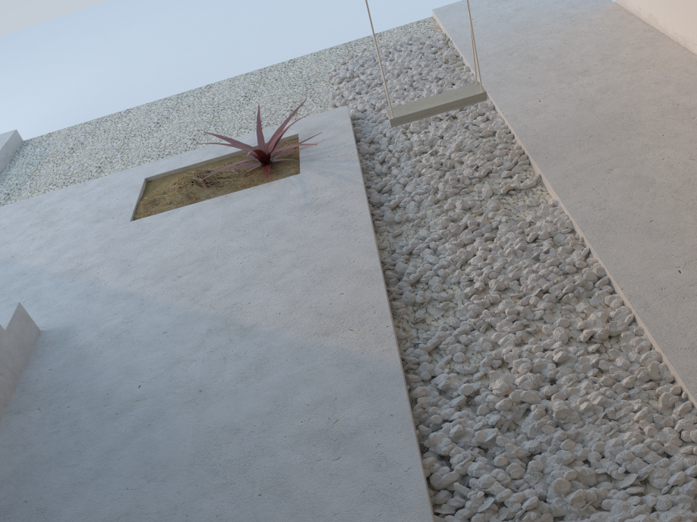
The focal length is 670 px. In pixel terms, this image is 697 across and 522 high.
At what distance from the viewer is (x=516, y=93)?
4.01m

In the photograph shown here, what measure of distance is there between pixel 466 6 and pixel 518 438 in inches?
170

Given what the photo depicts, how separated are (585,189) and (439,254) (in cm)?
71

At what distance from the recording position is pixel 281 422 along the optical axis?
2258 mm

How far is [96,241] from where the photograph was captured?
3.76m

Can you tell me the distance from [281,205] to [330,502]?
6.24 ft

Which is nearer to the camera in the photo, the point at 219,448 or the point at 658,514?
the point at 658,514

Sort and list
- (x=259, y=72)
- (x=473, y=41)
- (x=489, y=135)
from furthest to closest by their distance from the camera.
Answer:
1. (x=259, y=72)
2. (x=489, y=135)
3. (x=473, y=41)

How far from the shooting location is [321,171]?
12.2ft

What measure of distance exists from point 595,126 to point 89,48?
32.9ft

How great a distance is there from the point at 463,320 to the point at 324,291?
60 cm

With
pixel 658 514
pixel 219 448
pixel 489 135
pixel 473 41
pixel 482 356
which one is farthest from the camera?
pixel 489 135

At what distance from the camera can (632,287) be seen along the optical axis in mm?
2441

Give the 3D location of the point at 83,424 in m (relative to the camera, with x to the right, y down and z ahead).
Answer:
(-1.02, 0.63, 2.51)

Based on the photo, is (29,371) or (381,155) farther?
(381,155)

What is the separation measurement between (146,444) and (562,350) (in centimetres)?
150

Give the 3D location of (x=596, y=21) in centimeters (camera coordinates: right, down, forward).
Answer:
(162, -155, 456)

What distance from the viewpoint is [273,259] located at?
123 inches

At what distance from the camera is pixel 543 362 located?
228cm

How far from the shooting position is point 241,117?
505cm

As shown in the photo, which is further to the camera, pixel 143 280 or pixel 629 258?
pixel 143 280

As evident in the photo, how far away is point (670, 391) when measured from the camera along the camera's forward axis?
2.05m

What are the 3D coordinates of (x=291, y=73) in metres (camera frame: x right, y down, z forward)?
(-0.46, -1.50, 5.54)
